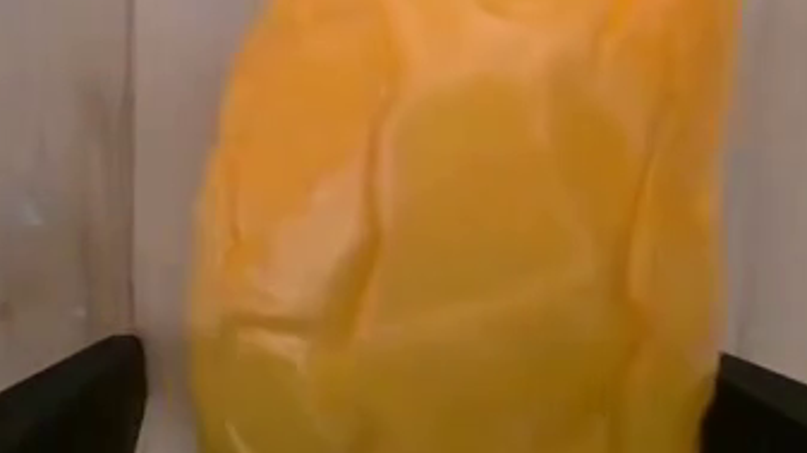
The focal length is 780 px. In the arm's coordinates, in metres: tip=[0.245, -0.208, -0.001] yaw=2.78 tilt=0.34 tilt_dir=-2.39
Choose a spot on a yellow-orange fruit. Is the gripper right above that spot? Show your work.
Yellow-orange fruit: at (458, 236)
Spot straight below the gripper: (403, 377)
Error right in the picture ≈ -0.003 m
Error up in the picture ≈ 0.021 m
Picture right, in the arm's axes = (cos(yaw), sin(yaw)) = (cos(2.78), sin(2.78)) = (-0.935, 0.354)
Picture up, in the arm's axes = (-sin(yaw), cos(yaw)) = (-0.354, -0.935)
Move = error right * picture right + error up * picture up = -0.003 * (-0.935, 0.354) + 0.021 * (-0.354, -0.935) = (-0.005, -0.021) m
Target = tip + move = (0.245, -0.208) + (-0.005, -0.021) = (0.240, -0.229) m
Distance to move = sqrt((-0.005)^2 + (-0.021)^2) = 0.022 m
Lined up (within 0.02 m)? 0.022 >= 0.02, so no
